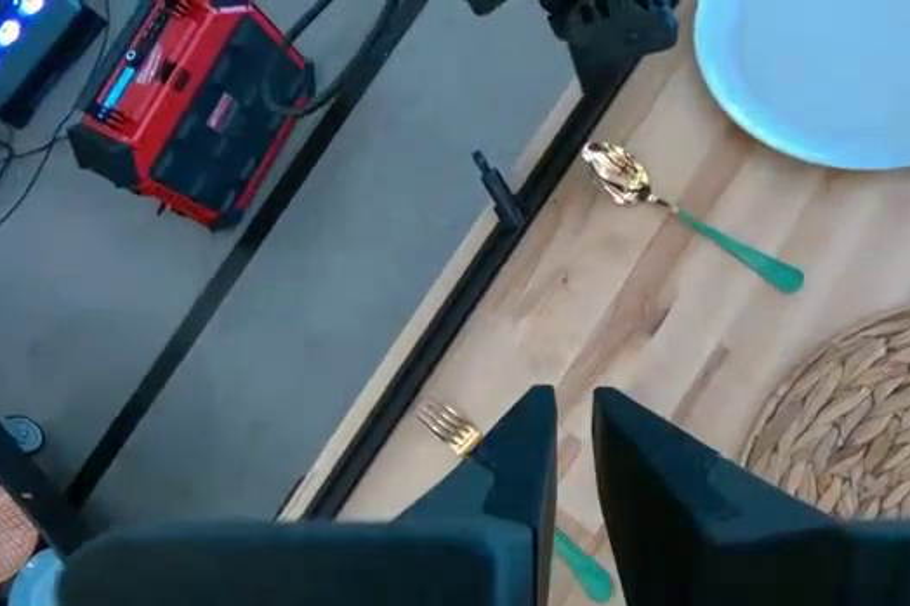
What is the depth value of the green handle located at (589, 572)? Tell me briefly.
Looks like 0.421 meters.

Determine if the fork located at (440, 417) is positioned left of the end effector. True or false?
true

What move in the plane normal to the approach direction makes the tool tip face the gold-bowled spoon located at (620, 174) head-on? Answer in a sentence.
Move the gripper 0.065 meters to the right and 0.006 meters up.

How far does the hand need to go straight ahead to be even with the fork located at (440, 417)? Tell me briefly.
Roughly 0.316 meters ahead of the tips.

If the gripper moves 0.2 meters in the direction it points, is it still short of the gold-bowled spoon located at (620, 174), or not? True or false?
true

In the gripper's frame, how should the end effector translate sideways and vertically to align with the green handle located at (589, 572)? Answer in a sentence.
In the gripper's own frame, pointing the fingers straight at the green handle located at (589, 572) calls for a shift of 0.033 meters to the right and 0.268 meters down.

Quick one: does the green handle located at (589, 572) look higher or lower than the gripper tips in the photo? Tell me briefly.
The green handle located at (589, 572) is lower in the photo.

